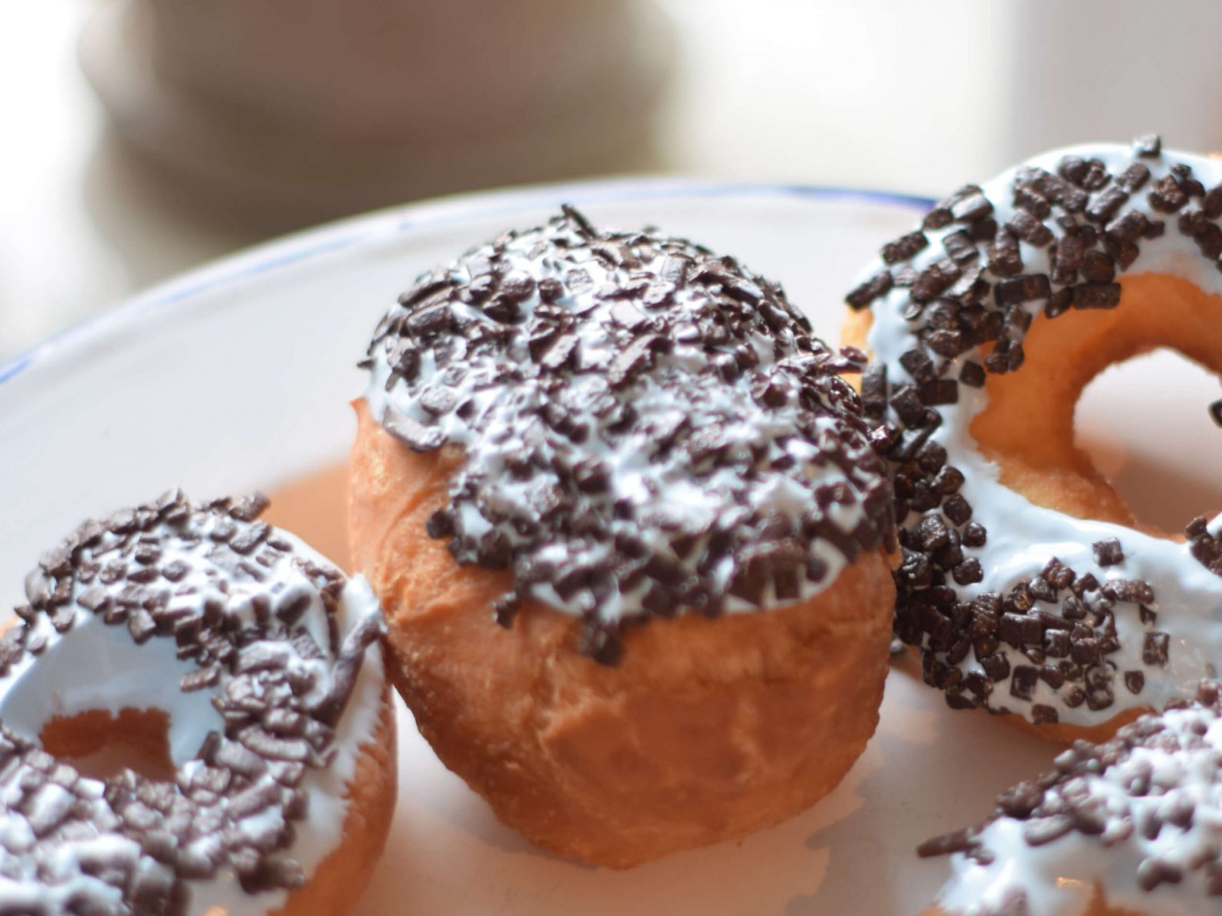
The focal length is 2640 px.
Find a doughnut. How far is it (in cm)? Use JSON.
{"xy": [625, 538], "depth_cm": 29.3}
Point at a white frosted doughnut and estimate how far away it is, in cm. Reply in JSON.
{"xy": [1148, 911], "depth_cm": 29.1}
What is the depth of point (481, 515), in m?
0.299
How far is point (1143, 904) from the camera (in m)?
0.291
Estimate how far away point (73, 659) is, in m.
0.301
